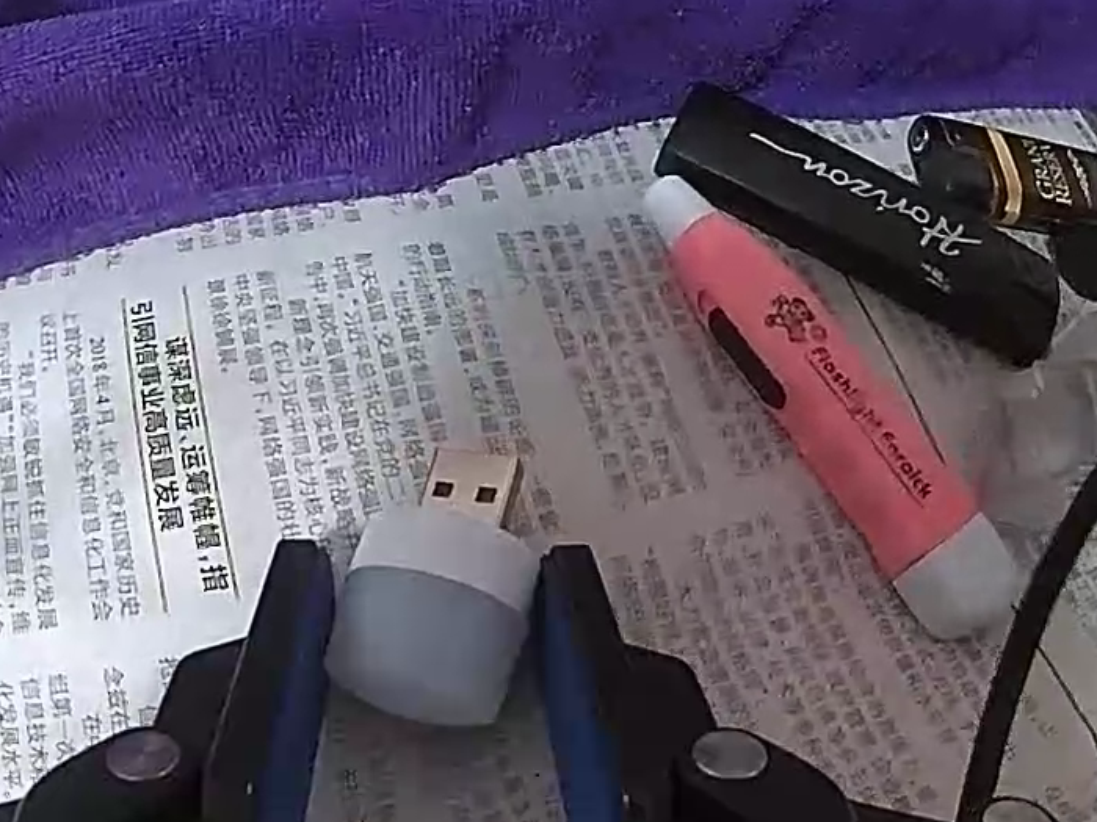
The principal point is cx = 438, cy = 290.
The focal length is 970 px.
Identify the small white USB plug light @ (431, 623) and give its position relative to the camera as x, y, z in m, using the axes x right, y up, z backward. (0.000, -0.034, -0.108)
